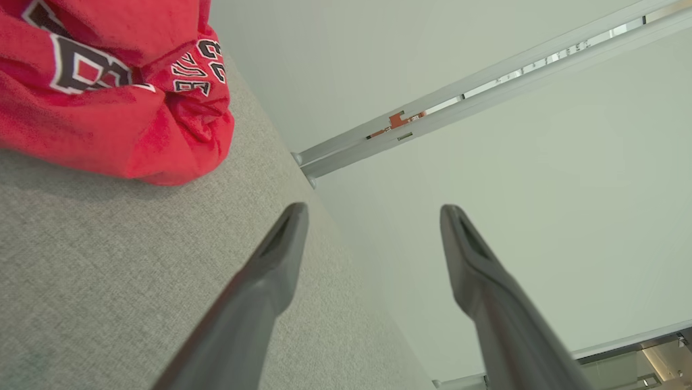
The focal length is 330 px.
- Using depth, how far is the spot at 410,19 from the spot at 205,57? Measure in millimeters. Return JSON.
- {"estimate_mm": 518}
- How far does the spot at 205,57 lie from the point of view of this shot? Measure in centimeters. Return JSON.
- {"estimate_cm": 22.5}
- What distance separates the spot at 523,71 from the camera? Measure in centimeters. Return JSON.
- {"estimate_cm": 65.0}
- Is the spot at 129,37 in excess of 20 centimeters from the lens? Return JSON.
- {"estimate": false}
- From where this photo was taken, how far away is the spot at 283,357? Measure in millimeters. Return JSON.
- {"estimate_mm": 266}
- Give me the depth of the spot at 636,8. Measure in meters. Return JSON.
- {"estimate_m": 0.572}
